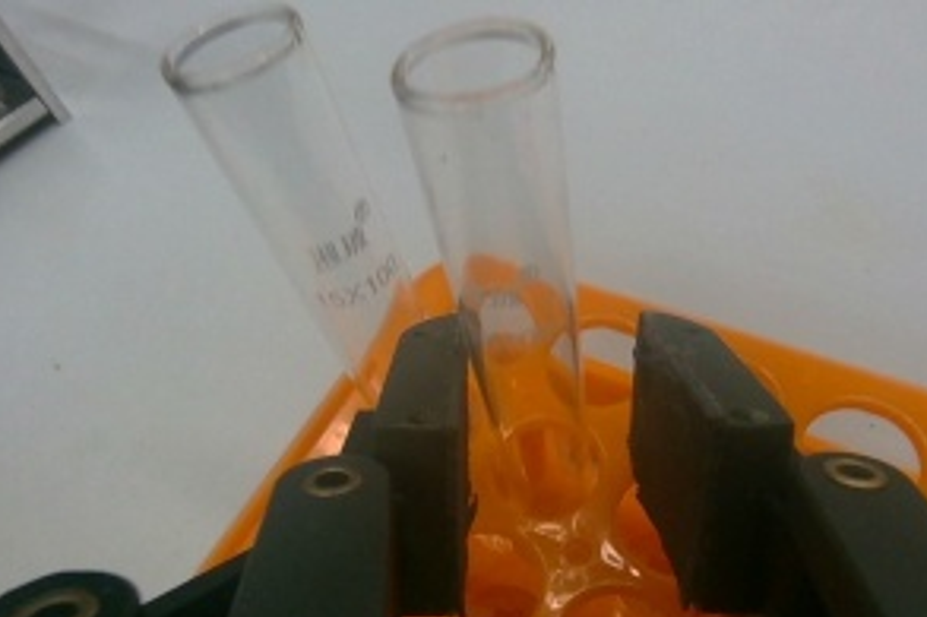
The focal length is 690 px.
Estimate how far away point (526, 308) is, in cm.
8.1
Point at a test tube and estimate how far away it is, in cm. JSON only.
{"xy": [245, 77], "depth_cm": 6.9}
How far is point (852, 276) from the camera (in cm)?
18.9
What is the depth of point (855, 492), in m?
0.07
